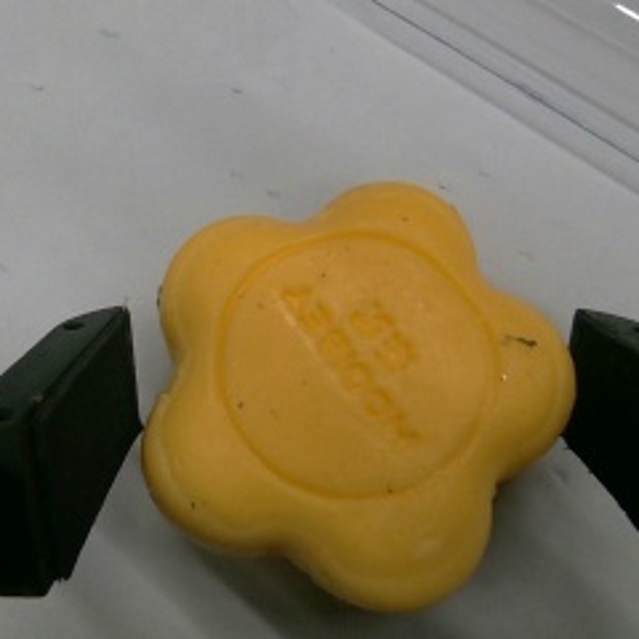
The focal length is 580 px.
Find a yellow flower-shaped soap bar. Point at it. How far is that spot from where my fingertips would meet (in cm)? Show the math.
Where the fingertips would meet: at (343, 352), depth ≈ 11.2 cm
Yellow flower-shaped soap bar: at (366, 395), depth ≈ 7.7 cm
Forward = object depth - fingertip depth = 7.7 - 11.2 = -3.5 cm
Right of the fingertips ≈ 0.0 cm
Down from the fingertips ≈ 0.4 cm
Straight-line distance = √(forward² + right² + down²) = √((-3.5)² + 0.0² + 0.4²) = 3.5 cm
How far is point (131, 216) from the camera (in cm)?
12.7
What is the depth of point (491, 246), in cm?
12.4
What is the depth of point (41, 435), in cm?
6.3
